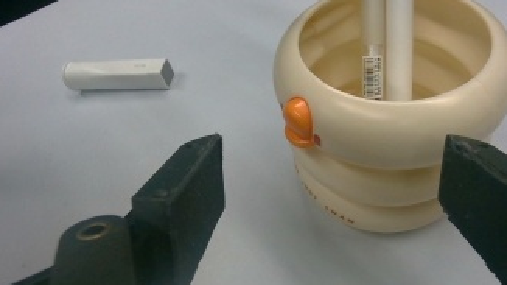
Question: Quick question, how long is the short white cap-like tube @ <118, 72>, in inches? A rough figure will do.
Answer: 4 in.

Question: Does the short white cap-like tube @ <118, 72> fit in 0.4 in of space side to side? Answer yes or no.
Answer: No

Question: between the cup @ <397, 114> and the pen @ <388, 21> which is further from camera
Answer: I'd go with the pen.

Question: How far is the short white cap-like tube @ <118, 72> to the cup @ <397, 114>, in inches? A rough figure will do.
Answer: Somewhere around 10 in.

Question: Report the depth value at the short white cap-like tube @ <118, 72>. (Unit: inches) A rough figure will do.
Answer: That's 11 in.

